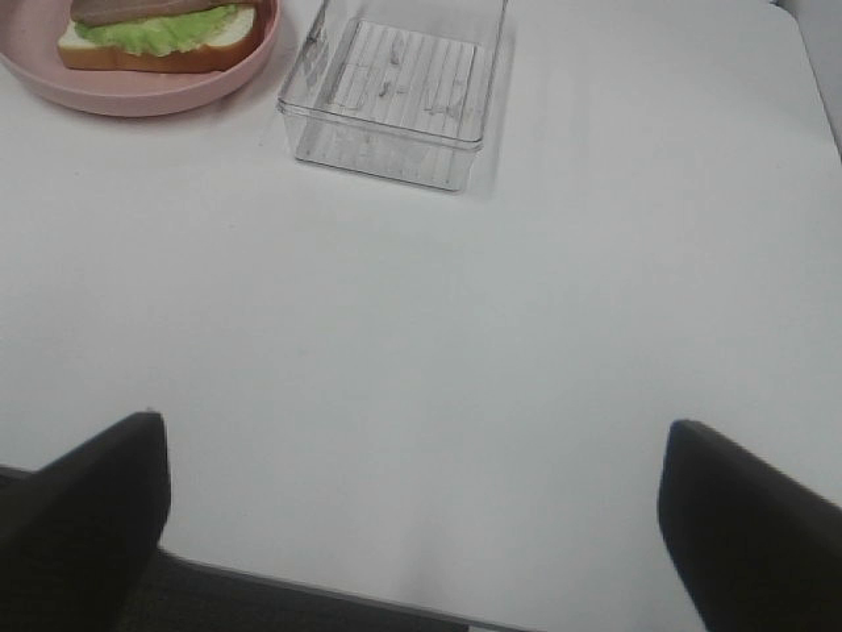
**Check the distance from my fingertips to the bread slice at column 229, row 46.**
0.430 m.

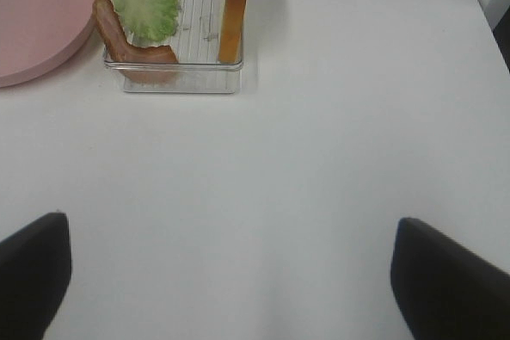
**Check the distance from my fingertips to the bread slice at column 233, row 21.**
0.319 m.

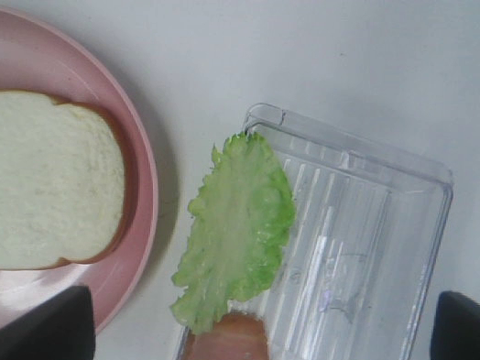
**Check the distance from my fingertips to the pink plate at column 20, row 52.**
0.238 m.

